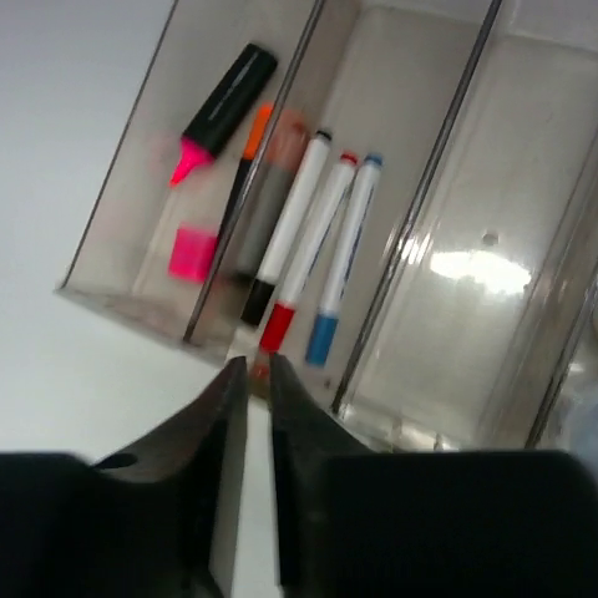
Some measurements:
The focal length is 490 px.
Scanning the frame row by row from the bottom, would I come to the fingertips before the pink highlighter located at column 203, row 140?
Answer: yes
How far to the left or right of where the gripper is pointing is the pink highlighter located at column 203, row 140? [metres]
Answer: 0.037 metres left
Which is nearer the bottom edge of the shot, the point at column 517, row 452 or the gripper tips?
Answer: the point at column 517, row 452
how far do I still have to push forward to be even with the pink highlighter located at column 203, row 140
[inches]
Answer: ~7.1 inches
